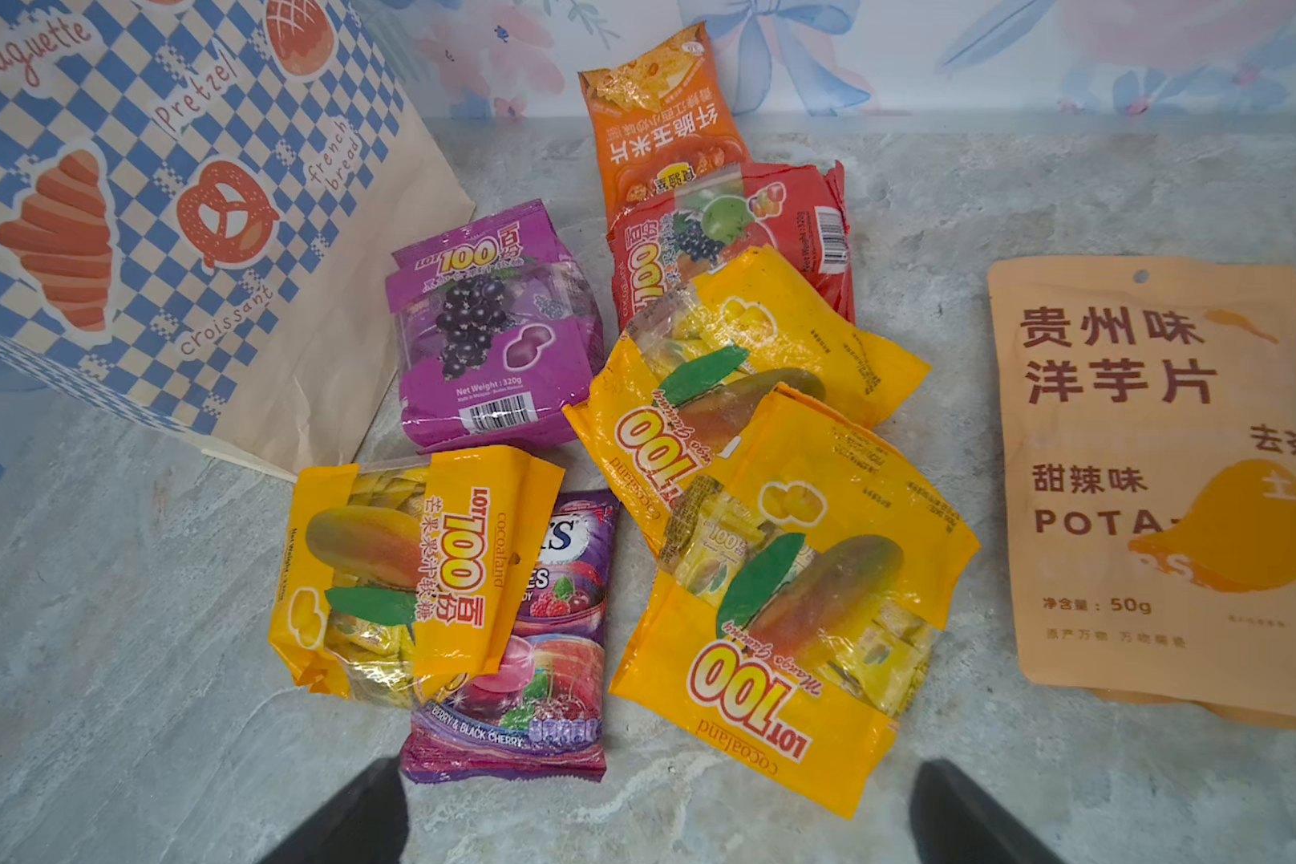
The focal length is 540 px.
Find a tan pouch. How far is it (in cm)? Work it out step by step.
Location: (1164, 483)
Opposite edges: (1181, 258), (1216, 713)
Span in pixels = sqrt((1216 - 1181)^2 + (713 - 258)^2) = 456 px
True span ≈ 26.2 cm
Distance from the camera = focal length * true span / span in pixels = 540 * 26.2 / 456 = 31.0 cm
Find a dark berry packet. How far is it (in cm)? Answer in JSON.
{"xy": [531, 651], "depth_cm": 32.0}
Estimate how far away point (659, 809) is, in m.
0.308
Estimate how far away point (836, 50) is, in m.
0.441
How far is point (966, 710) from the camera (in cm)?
29.6
